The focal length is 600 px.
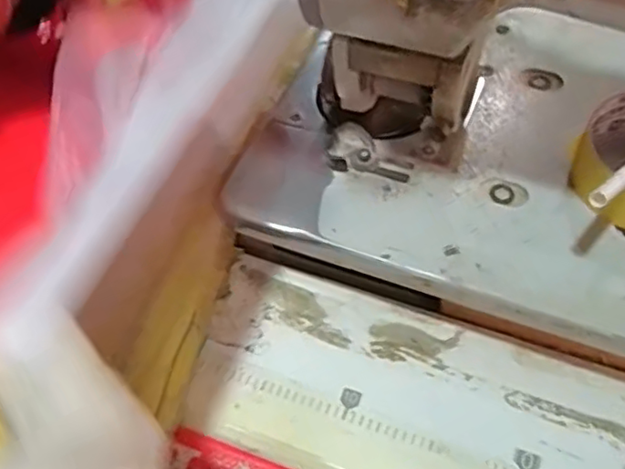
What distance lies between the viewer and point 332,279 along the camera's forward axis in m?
0.38

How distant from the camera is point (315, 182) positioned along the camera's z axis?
1.201 feet

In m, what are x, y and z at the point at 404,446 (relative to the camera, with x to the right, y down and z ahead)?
(0.051, 0.117, 0.321)

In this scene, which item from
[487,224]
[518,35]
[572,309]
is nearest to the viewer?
[572,309]

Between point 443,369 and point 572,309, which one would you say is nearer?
point 572,309

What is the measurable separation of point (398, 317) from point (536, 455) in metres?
0.11

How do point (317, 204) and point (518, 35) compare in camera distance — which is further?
point (518, 35)

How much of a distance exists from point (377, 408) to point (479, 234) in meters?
0.11

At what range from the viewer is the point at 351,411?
1.095 feet

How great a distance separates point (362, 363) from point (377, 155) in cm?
12.6

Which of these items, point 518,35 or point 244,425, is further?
point 518,35

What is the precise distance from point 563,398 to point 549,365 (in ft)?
0.07

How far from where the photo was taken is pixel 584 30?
422 millimetres

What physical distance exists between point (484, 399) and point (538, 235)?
0.10m

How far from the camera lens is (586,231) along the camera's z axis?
1.079 feet

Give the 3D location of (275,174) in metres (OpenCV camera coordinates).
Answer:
(-0.023, -0.036, 0.375)

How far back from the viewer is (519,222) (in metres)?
0.34

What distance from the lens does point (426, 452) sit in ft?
1.04

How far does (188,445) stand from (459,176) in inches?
8.65

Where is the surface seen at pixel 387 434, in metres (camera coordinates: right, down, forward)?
(0.042, 0.111, 0.325)

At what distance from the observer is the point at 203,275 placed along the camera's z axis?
0.37 meters

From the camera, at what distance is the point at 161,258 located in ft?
1.18

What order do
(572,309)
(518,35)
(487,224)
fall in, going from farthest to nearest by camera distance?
(518,35)
(487,224)
(572,309)
